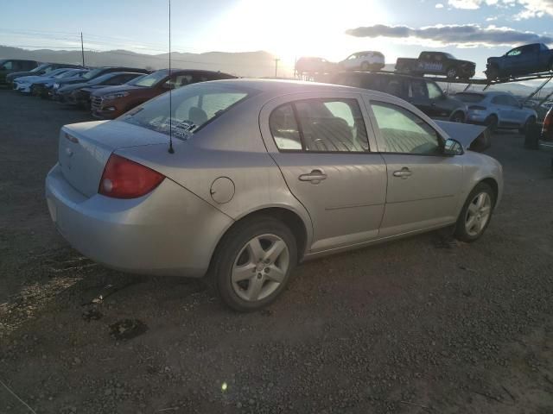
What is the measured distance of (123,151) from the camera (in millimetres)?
2582

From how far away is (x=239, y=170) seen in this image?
8.89 ft

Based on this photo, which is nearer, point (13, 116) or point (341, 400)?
point (341, 400)

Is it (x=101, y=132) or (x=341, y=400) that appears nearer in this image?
(x=341, y=400)

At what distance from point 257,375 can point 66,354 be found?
109cm

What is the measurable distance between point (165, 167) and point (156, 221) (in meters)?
0.31

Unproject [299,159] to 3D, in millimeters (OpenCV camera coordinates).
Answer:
(160, -334, 3027)

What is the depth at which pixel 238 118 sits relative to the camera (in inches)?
112

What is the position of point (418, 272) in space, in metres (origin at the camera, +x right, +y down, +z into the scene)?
(1.27, 0.59, 3.89)

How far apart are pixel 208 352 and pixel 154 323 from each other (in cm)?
47

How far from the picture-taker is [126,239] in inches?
97.4

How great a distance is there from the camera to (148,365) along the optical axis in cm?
244

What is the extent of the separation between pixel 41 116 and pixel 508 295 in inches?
540

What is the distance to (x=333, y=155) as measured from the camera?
3232 millimetres

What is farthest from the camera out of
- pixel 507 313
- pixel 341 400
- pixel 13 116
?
pixel 13 116

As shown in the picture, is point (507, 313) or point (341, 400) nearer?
point (341, 400)

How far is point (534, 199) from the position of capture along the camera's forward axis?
6891 millimetres

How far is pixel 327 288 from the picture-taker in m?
3.48

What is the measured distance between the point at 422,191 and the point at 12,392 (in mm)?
3291

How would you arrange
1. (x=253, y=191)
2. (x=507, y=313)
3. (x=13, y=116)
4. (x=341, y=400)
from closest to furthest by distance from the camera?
(x=341, y=400) < (x=253, y=191) < (x=507, y=313) < (x=13, y=116)

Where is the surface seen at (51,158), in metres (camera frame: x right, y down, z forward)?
(-3.84, -0.83, 7.41)

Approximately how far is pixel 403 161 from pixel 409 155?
13cm

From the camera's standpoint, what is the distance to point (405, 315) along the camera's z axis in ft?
10.4
